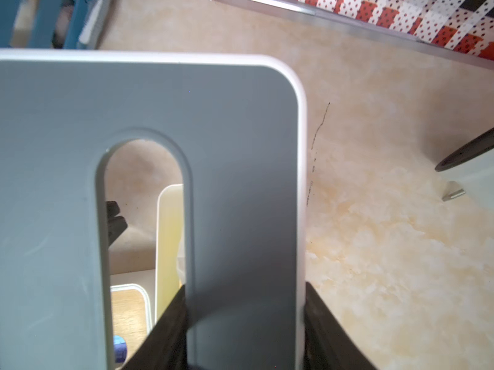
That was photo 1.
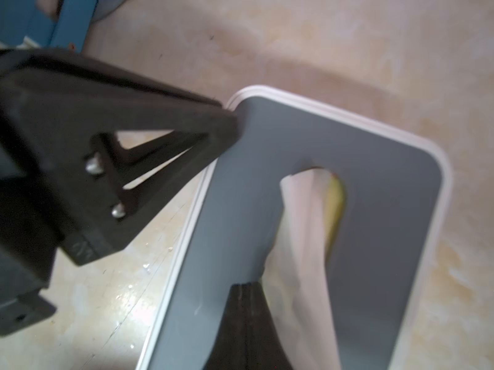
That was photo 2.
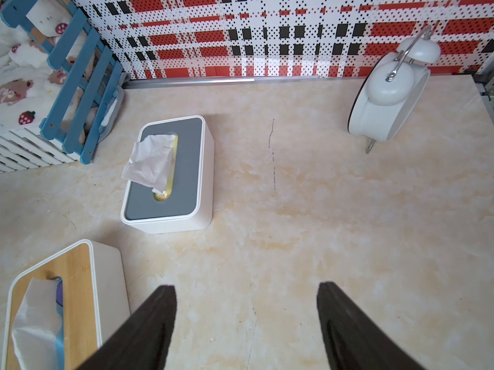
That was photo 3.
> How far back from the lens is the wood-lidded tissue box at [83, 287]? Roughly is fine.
~0.27 metres
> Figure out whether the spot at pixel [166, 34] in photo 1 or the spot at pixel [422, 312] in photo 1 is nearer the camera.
the spot at pixel [422, 312] in photo 1
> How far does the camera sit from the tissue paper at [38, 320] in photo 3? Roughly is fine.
~0.24 metres
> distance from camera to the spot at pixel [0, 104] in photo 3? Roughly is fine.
~0.42 metres
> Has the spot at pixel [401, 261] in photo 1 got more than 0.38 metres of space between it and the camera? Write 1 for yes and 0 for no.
0
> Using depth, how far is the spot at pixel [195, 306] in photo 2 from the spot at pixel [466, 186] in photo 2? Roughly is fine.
~0.21 metres
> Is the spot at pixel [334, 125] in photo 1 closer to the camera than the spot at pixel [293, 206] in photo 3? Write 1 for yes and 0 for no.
1
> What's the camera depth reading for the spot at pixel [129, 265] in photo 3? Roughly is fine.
~0.34 metres
